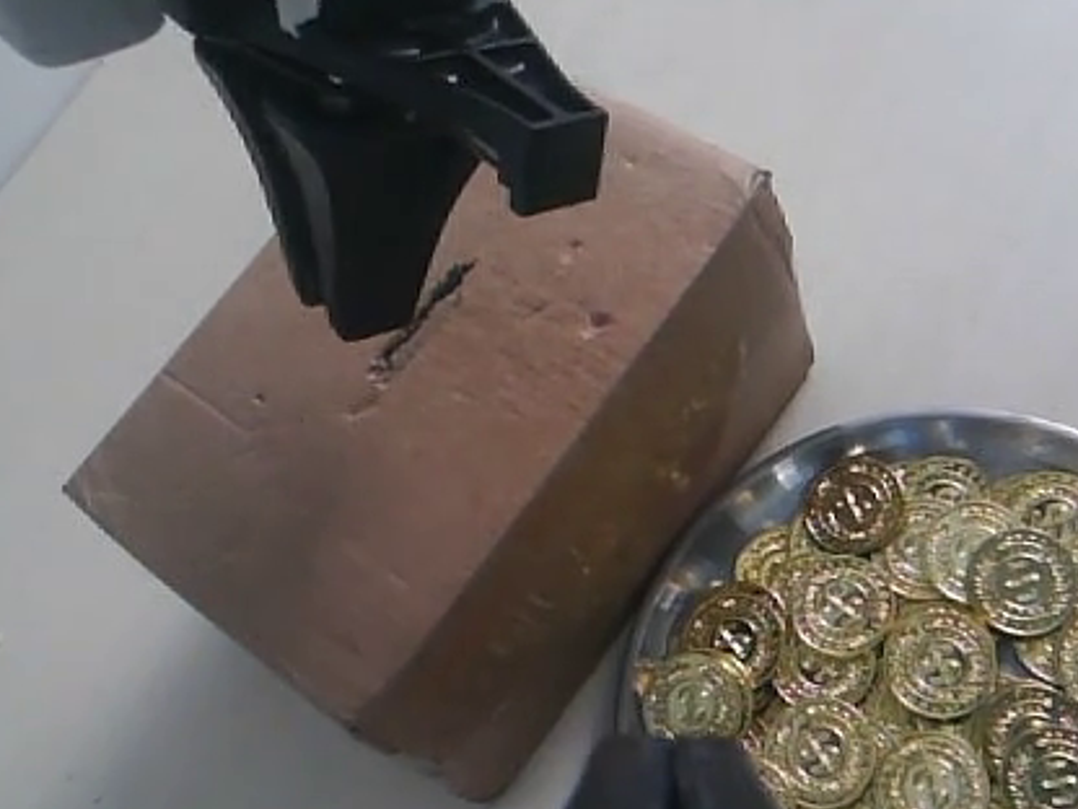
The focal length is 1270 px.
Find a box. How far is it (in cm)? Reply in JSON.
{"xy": [428, 532], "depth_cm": 35.1}
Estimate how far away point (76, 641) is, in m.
0.497
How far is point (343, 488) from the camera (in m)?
0.364
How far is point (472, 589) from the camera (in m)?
0.344
